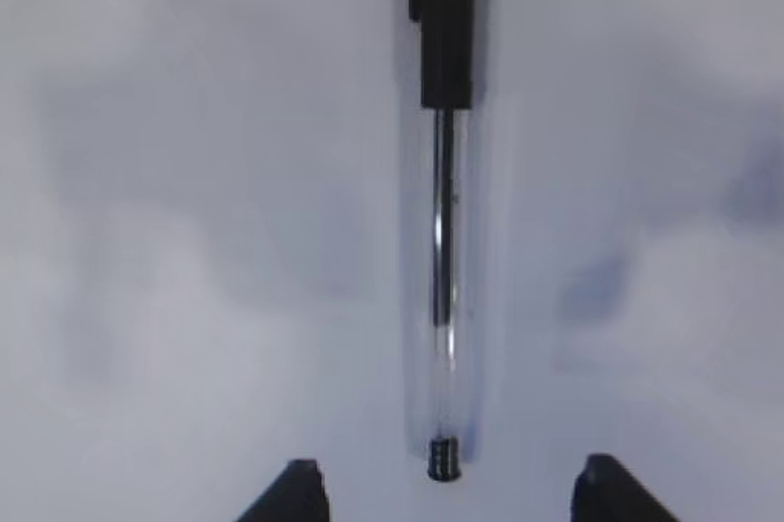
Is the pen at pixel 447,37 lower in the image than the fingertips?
Nope.
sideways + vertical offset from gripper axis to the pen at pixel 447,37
Right: 0.1 in, up: 2.5 in.
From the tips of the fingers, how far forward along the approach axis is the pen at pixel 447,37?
2.4 in.
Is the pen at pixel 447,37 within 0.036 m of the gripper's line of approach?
Nope.
